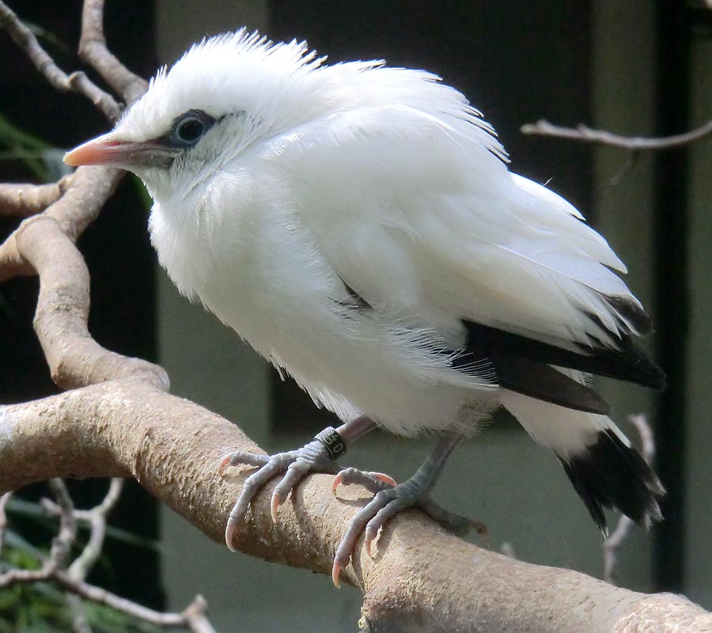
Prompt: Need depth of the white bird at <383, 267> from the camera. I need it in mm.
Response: around 420 mm

